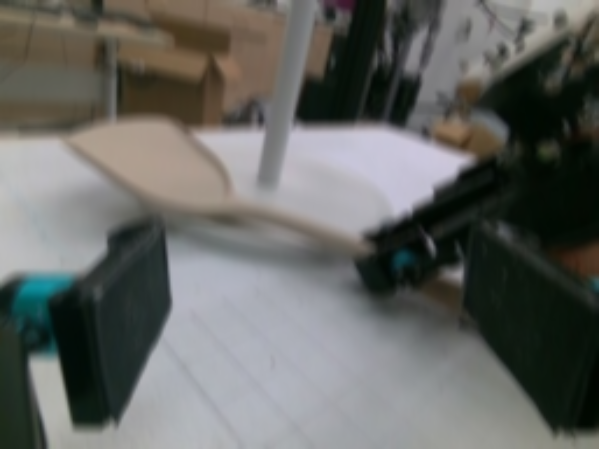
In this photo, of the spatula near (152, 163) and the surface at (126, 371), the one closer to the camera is the surface at (126, 371).
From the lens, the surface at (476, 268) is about 0.101 m away.
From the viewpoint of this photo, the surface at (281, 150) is 0.319 m away.
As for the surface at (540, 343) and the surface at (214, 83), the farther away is the surface at (214, 83).
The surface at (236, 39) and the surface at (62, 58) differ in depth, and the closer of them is the surface at (62, 58).
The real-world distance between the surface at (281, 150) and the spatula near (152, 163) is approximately 0.101 m.
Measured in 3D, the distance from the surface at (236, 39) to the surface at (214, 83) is 0.667 m.
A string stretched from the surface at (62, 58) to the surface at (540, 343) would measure 2.230 m.
